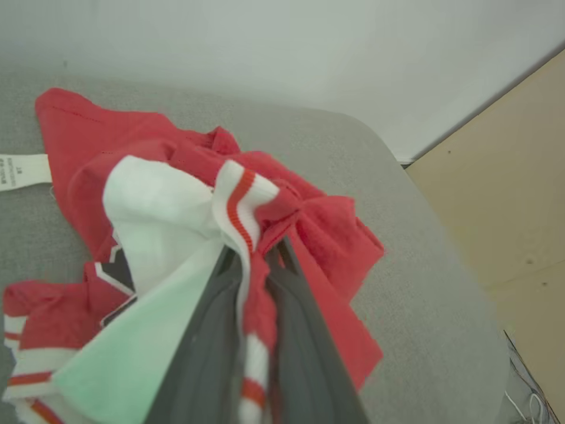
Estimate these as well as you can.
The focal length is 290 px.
Taking depth into account, the point at (79,43) and the point at (531,232) are 104 centimeters apart.
Seen from the camera, the point at (79,43) lies at a depth of 34 centimeters.
The point at (531,232) sits 77 centimeters from the camera.
Depth-wise, of the point at (532,149) and the point at (388,272), the nearer is the point at (388,272).
In this photo, of the point at (323,66) and the point at (229,56), the one closer to the camera is the point at (229,56).
The depth of the point at (445,371) is 31 centimeters.
